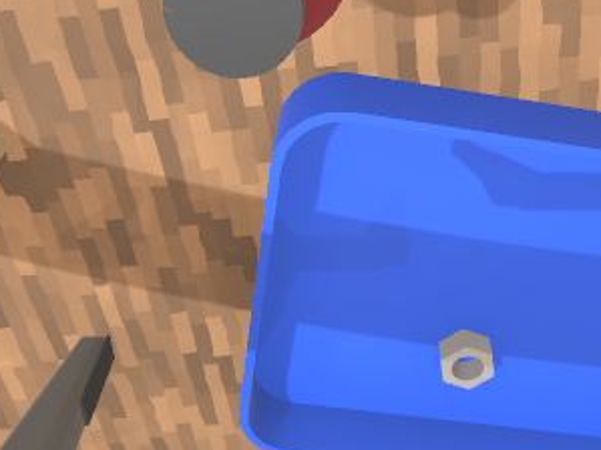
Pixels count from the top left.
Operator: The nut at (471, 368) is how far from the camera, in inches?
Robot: 16.2 in
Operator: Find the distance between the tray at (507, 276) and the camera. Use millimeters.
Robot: 386 mm
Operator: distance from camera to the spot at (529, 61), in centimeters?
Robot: 32.8 cm
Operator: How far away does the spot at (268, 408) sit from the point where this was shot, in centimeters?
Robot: 42.9 cm
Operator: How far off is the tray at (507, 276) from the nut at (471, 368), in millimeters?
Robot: 57 mm
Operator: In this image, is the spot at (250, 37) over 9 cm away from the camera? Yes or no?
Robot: yes
